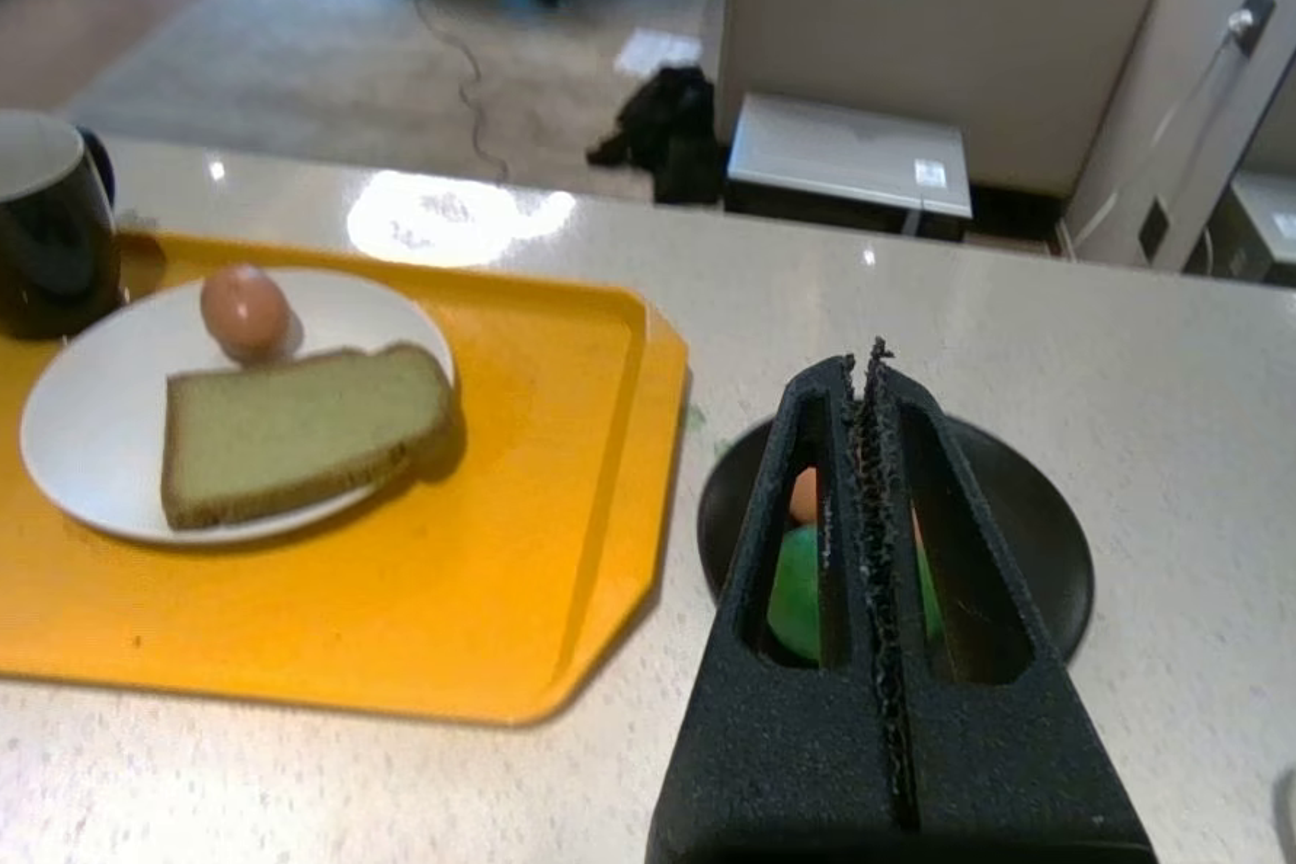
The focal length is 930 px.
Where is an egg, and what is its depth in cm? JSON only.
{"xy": [246, 312], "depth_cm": 49.2}
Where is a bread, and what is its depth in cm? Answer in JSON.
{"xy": [291, 432], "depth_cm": 45.7}
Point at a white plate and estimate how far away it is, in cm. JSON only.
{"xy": [92, 435], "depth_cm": 45.3}
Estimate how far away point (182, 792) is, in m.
0.361
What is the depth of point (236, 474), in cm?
43.1
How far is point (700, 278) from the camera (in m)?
0.632
